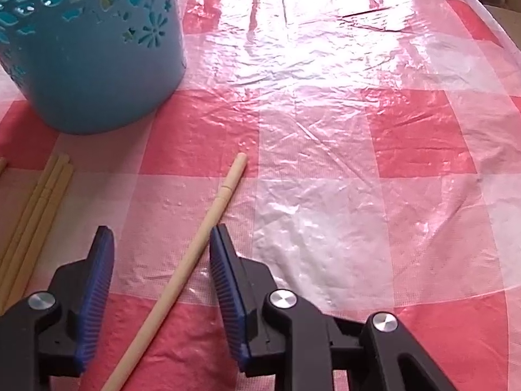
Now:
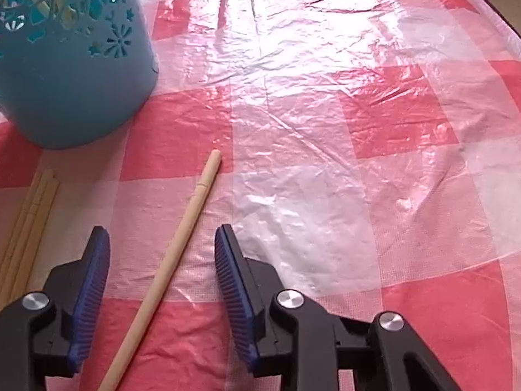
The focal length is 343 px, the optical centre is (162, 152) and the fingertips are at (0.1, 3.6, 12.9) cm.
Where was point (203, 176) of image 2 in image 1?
[227, 178]
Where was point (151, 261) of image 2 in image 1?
[167, 260]
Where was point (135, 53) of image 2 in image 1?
[167, 45]
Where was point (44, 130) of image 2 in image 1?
[63, 113]
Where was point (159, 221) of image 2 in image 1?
[178, 219]
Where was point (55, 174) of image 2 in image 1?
[71, 160]
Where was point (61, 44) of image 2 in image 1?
[97, 26]
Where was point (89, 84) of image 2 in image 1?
[118, 71]
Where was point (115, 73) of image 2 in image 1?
[144, 63]
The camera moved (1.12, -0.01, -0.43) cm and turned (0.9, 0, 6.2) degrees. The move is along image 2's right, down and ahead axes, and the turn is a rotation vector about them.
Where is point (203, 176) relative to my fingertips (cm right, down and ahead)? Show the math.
In image 1: (227, 178)
Lens distortion: small
Corrected for the turn = (227, 178) rotated by (-0.9, 0, -6.2) degrees = (230, 176)
Shift in x = 230 − 203 = 27 px
Pixels from centre = 230 − 162 = 68 px
Depth = (focal length × move right − pixels from centre × move ahead) ÷ shift = (343 × 1.12 − 68 × (-0.43)) ÷ 27 = (384.16 − (-29.24)) ÷ 27 = 413.4 ÷ 27 = 15.3 cm
Right of the camera = (x − centre x) × depth ÷ focal length = (203 − 162) × 15.3 ÷ 343 = 1.8 cm
Down from the camera = (y − centre y) × depth ÷ focal length = (176 − 152) × 15.3 ÷ 343 = 1.1 cm
From the fingertips = (right, down, depth) − fingertips = (1.8, 1.1, 15.3) − (0.1, 3.6, 12.9) = (1.7, -2.5, 2.4) cm
Is that point where the fingertips would close? no
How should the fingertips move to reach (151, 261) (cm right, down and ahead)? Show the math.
In image 1: (167, 260)
Lens distortion: small
Corrected for the turn = (167, 260) rotated by (-0.9, 0, -6.2) degrees = (179, 265)
Shift in x = 179 − 151 = 28 px
Pixels from centre = 179 − 162 = 17 px
Depth = (focal length × move right − pixels from centre × move ahead) ÷ shift = (343 × 1.12 − 17 × (-0.43)) ÷ 28 = (384.16 − (-7.31)) ÷ 28 = 391.47 ÷ 28 = 14.0 cm
Right of the camera ≈ -0.5 cm
Down from the camera ≈ 4.6 cm
From the fingertips = (right, down, depth) − fingertips = (-0.5, 4.6, 14.0) − (0.1, 3.6, 12.9) = (-0.6, 1.0, 1.1) cm
Is that point where the fingertips would close? maybe
